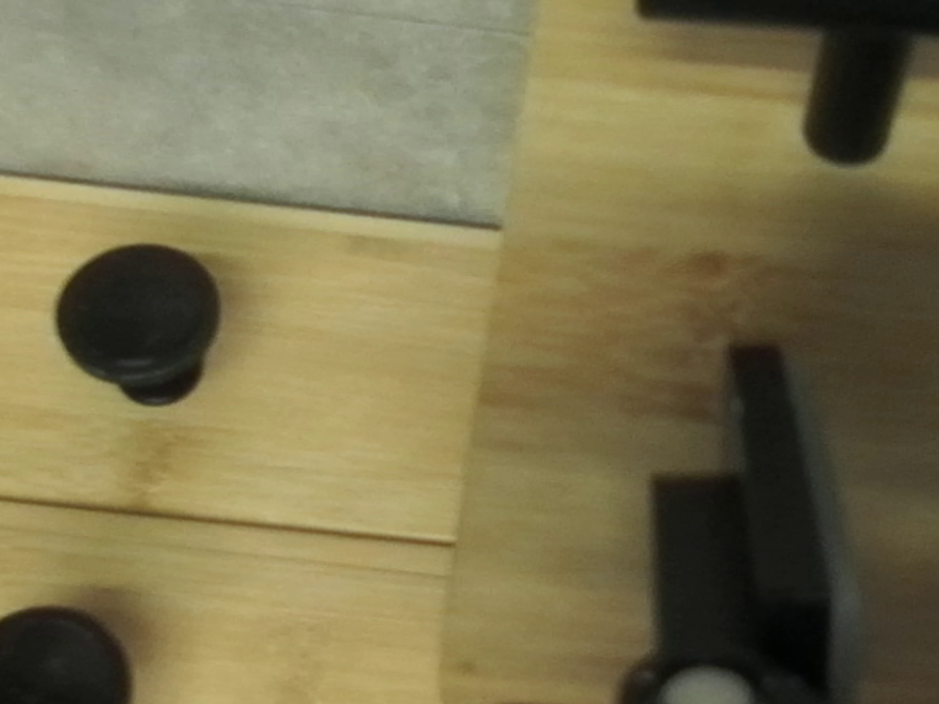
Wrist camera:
Width across the black handle at column 142, row 308, please.
1.2 inches

How far into the scene is the black handle at column 142, row 308, counting from the camera?
12.0 inches

